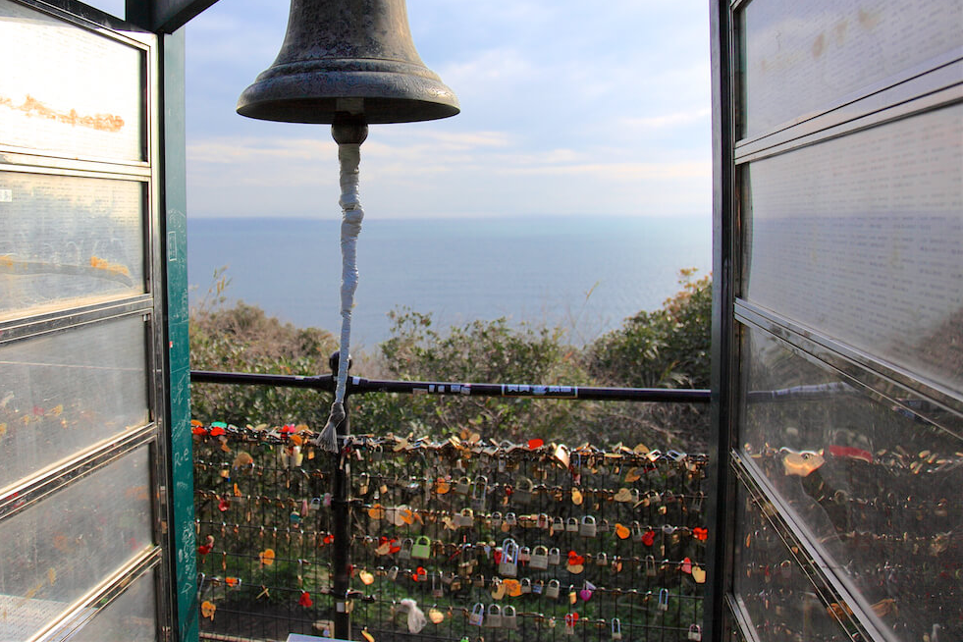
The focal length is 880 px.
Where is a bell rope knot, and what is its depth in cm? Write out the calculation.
Position in the image: (347, 282)
Edge pixels: (335, 452), (354, 143)
Size in pixels = √((354 - 335)² + (452 - 143)²) = 310 px
Actual size ≈ 66.1 cm
Depth = focal length · actual size / size in pixels = 880 · 66.1 / 310 = 187.6 cm
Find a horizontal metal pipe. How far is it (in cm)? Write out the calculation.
Position in the image: (455, 388)
Edge pixels: (190, 377), (706, 399)
Size in pixels = √((706 - 190)² + (399 - 377)²) = 516 px
Actual size ≈ 152.3 cm
Depth = focal length · actual size / size in pixels = 880 · 152.3 / 516 = 259.7 cm
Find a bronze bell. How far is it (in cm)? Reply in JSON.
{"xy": [348, 49], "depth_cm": 175.6}
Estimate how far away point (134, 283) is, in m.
2.331
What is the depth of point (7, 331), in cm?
184.0
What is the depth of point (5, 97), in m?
1.844
